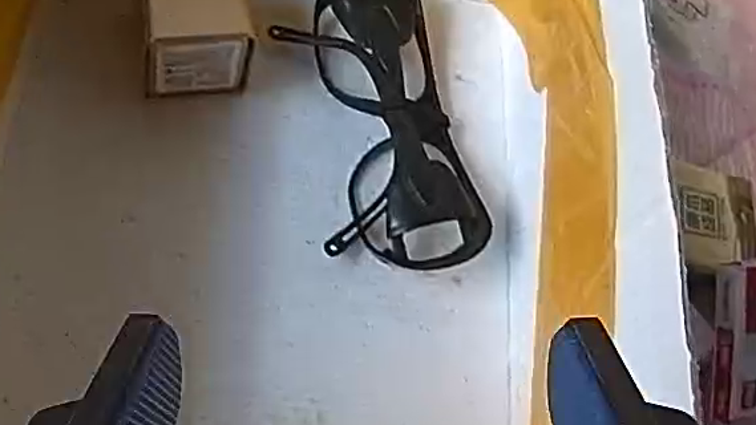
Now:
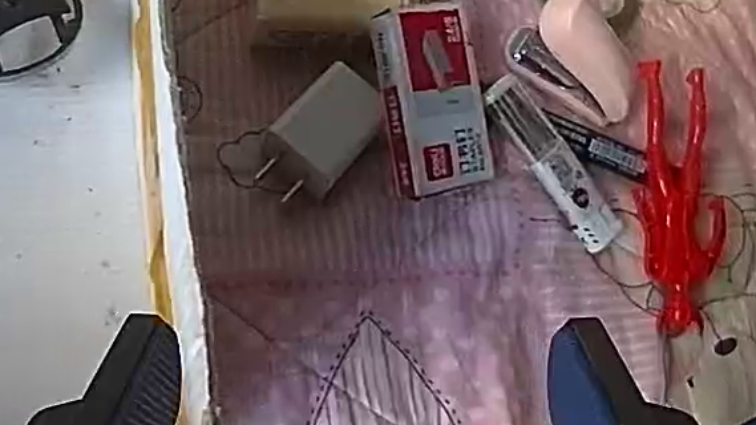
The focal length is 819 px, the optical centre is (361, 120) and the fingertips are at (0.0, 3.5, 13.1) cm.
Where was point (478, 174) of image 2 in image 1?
out of view
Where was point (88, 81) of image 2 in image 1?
[470, 278]
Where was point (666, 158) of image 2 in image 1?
out of view
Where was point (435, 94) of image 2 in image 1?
out of view
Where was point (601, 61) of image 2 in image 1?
out of view
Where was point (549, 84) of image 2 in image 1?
out of view
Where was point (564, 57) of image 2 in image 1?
out of view
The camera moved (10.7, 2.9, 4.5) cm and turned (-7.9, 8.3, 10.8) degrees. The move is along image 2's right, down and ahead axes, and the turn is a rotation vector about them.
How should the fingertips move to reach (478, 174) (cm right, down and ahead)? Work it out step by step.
Same point in image 1: out of view, so can't triangulate
Depth by eye ≈ 31.2 cm
Right of the camera = (x - centre x) × depth / focal length = (478 - 361) × 31.2 / 819 = 4.5 cm
Down from the camera = (y - centre y) × depth / focal length = (174 - 120) × 31.2 / 819 = 2.1 cm
From the fingertips = (right, down, depth) - fingertips = (4.5, 2.1, 31.2) - (0.0, 3.5, 13.1) = (4.5, -1.4, 18.1) cm
Would the fingertips close on that exact spot? no
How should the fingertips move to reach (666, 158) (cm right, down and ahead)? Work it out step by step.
Same point in image 1: out of view, so can't triangulate
Depth by eye ≈ 33.6 cm
Right of the camera ≈ 13.2 cm
Down from the camera ≈ 1.6 cm
From the fingertips = (right, down, depth) - fingertips = (13.2, 1.6, 33.6) - (0.0, 3.5, 13.1) = (13.2, -1.9, 20.5) cm
Would the fingertips close on that exact spot? no
